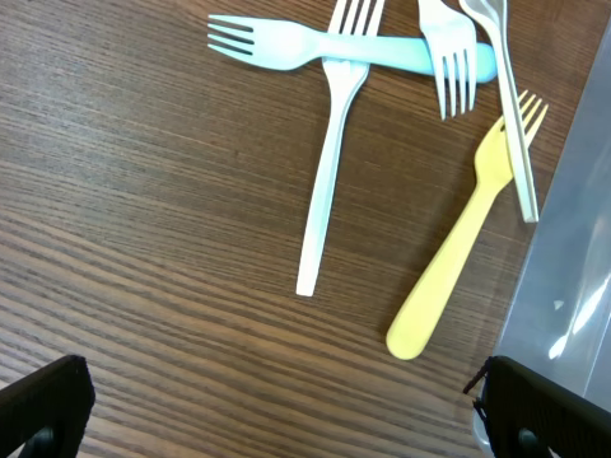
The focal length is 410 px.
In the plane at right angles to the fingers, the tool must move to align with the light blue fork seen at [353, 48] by 1.3 in right and 2.5 in up.
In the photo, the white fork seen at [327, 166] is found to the right of the gripper.
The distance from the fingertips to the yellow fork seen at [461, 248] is 6.3 in.
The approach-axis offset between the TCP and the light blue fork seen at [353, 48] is 6.3 in.
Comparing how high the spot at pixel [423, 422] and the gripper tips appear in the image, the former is lower.
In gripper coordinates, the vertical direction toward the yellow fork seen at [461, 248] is down.
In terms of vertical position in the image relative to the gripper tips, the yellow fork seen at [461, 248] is further up.
